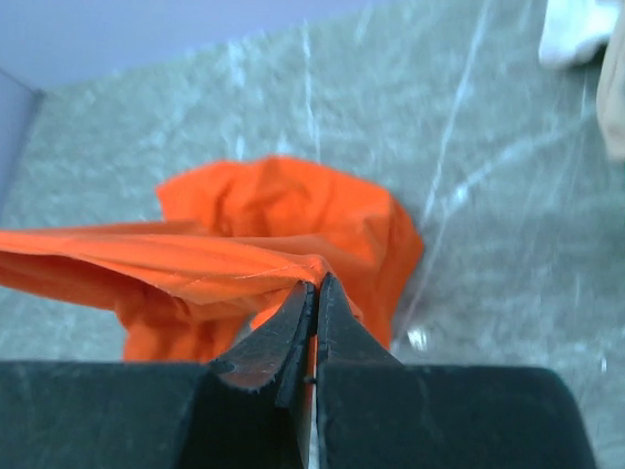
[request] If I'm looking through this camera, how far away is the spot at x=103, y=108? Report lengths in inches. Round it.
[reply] about 28 inches
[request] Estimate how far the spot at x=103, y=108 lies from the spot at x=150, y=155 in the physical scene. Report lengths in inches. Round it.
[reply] about 7 inches
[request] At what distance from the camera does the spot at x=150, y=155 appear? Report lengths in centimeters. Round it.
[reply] about 63 centimeters
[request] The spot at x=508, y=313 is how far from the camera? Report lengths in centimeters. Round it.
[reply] about 36 centimeters
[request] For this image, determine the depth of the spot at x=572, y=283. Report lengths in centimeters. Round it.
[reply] about 35 centimeters
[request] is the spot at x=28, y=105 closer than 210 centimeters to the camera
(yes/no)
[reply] yes
